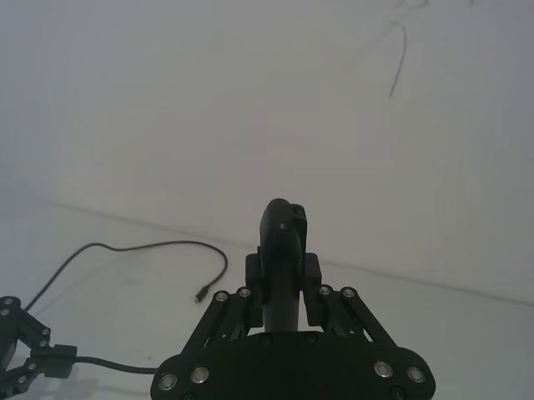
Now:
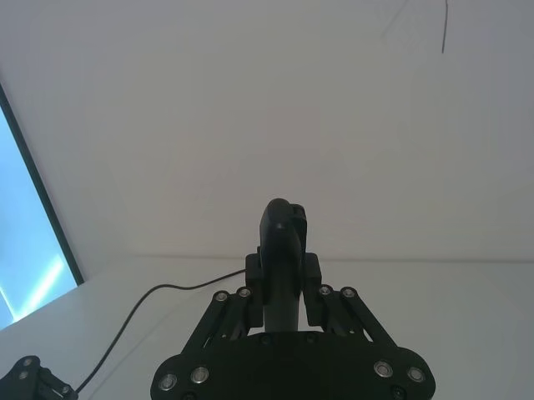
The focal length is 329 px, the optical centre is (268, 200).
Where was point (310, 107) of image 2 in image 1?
[273, 110]
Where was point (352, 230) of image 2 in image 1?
hidden
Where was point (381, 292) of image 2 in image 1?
hidden
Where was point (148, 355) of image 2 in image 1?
[75, 307]
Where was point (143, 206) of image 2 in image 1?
[85, 161]
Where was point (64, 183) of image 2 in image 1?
out of view
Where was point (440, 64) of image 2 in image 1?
[387, 104]
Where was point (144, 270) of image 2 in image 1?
[76, 226]
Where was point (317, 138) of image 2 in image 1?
[272, 139]
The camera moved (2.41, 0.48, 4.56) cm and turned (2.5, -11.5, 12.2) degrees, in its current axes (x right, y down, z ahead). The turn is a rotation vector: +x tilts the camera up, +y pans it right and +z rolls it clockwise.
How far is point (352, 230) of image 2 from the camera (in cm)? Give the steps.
Match in image 1: hidden, so can't triangulate
Depth ≈ 57.4 cm
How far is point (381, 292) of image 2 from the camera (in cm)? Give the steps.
Match in image 1: hidden, so can't triangulate
Depth ≈ 45.3 cm
